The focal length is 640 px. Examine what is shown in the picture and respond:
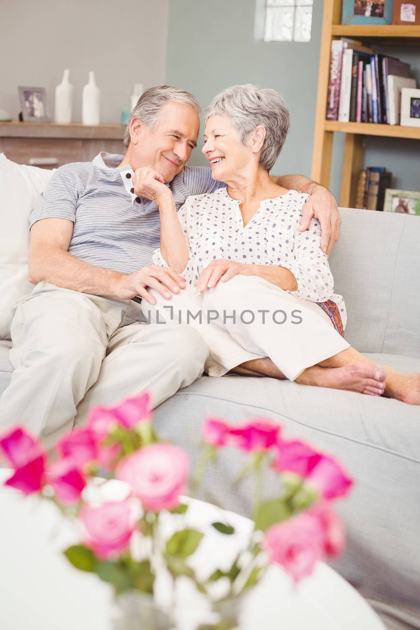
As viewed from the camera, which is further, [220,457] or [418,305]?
[418,305]

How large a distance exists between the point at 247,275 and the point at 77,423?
543mm

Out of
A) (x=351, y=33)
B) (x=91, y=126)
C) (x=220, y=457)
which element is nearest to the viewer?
(x=220, y=457)

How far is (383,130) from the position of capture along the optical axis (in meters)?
2.83

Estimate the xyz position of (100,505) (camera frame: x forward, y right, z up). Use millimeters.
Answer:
(516, -87, -152)

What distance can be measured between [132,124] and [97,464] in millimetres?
1667

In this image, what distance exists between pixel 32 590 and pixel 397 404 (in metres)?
0.87

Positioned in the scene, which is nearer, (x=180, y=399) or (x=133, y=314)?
(x=180, y=399)

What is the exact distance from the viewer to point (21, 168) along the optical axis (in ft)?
6.48

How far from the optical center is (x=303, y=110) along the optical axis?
12.0ft

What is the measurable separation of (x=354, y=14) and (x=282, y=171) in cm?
111

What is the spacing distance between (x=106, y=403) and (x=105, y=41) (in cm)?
313

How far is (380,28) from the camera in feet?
9.13

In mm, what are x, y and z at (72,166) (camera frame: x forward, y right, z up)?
(2004, -427, 462)

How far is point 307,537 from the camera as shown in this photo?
46 cm

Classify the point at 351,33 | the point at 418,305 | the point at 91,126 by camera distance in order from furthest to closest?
the point at 91,126 > the point at 351,33 > the point at 418,305

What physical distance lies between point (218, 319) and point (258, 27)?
110 inches

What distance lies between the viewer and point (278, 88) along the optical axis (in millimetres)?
3738

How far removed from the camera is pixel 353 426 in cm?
131

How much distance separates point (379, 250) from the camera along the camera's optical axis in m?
1.87

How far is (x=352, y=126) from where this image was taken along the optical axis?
2889mm

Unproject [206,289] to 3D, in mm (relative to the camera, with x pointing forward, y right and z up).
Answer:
(1582, -8, 61)

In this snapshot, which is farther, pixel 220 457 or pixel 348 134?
pixel 348 134
